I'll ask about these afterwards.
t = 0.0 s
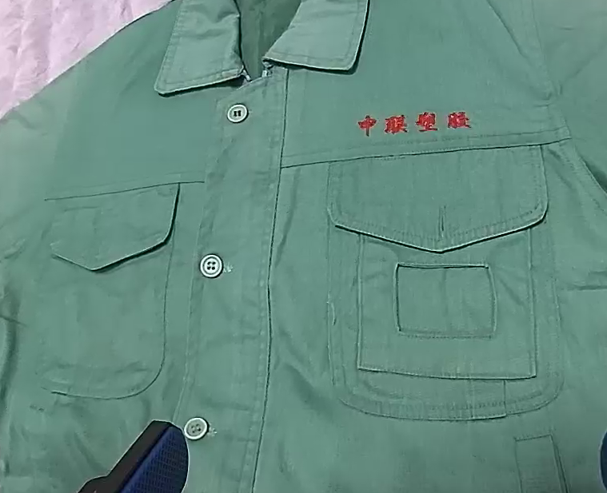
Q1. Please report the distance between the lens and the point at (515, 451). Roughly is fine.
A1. Approximately 23 centimetres.

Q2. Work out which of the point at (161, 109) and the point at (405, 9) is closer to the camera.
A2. The point at (405, 9).

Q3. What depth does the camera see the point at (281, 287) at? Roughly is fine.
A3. Approximately 31 centimetres.

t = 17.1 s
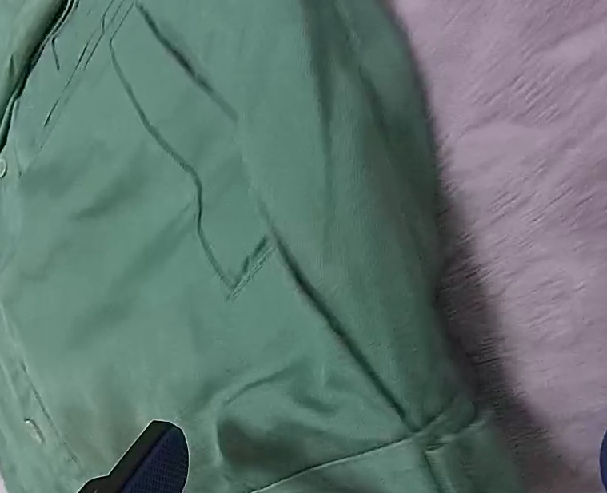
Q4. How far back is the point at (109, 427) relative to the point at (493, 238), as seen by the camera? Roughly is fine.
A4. Approximately 8 centimetres.

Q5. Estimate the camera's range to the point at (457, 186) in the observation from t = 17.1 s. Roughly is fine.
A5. Approximately 11 centimetres.

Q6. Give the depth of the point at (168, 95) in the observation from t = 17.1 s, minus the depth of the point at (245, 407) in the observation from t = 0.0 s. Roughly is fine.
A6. -13 centimetres.

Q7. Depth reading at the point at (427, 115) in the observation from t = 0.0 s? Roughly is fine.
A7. Approximately 31 centimetres.

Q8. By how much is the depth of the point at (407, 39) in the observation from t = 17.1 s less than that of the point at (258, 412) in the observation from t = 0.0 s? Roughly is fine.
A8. 17 centimetres.

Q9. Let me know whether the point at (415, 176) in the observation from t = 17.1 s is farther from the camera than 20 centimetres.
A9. No.

